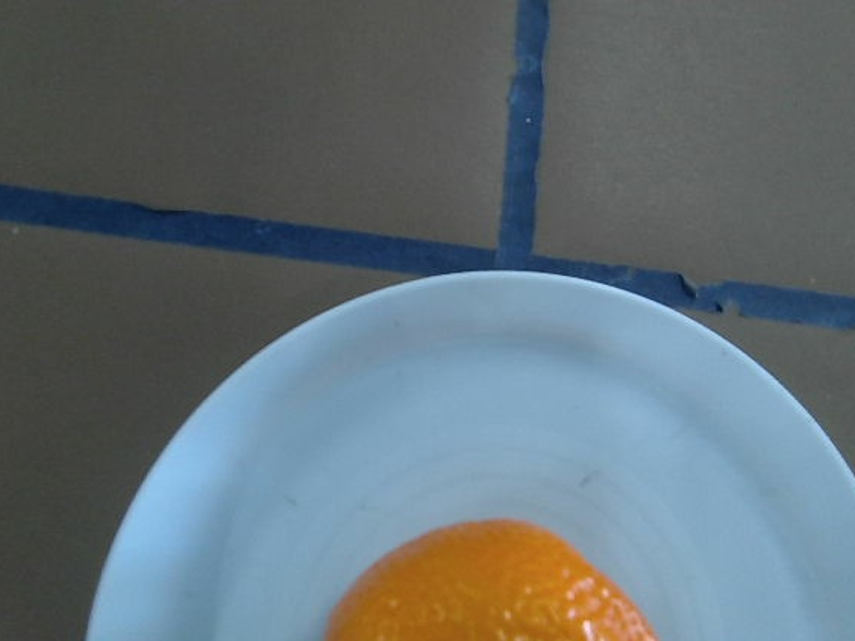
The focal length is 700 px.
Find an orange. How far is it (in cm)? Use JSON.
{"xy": [484, 625], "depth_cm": 13.4}
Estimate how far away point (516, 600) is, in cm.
13.6
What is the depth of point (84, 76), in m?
0.19
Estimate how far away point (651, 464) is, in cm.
17.9
